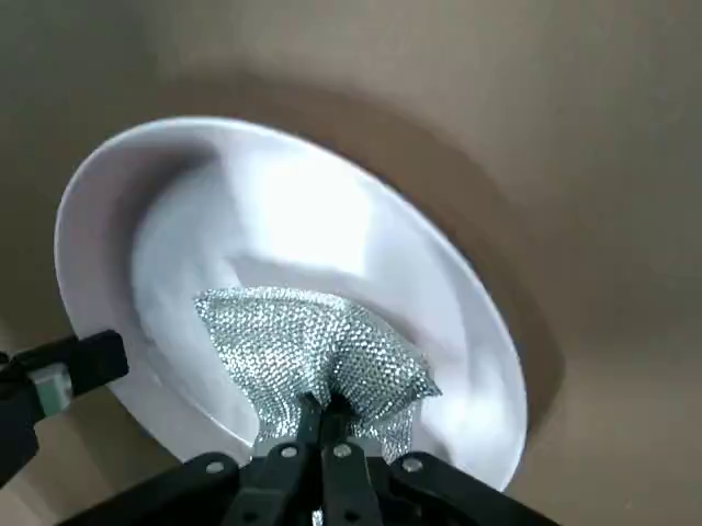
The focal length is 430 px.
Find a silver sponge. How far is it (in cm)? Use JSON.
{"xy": [318, 351], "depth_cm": 14.2}
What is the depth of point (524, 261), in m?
0.118
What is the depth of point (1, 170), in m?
0.185
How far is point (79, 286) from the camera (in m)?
0.175
